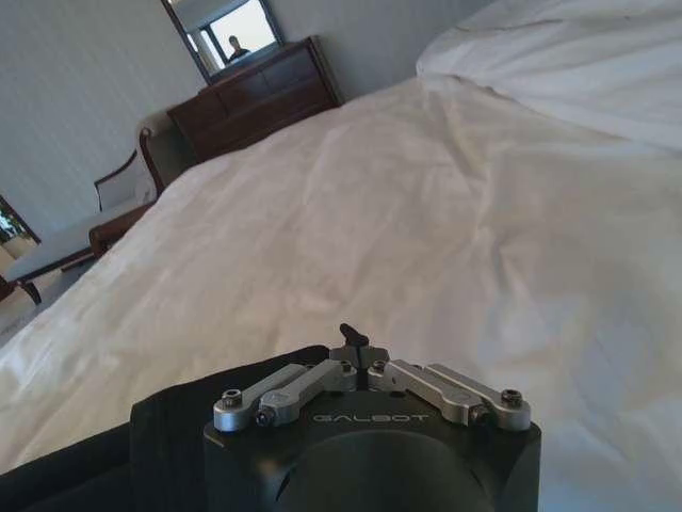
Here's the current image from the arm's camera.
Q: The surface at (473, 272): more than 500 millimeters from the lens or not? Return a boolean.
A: false
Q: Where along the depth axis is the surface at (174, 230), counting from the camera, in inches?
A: 36.9 inches
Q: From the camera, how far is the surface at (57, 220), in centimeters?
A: 397.6 centimeters
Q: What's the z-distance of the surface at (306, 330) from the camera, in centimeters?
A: 43.1 centimeters
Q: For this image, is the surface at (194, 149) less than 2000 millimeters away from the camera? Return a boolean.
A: false
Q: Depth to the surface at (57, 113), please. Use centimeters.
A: 349.2 centimeters
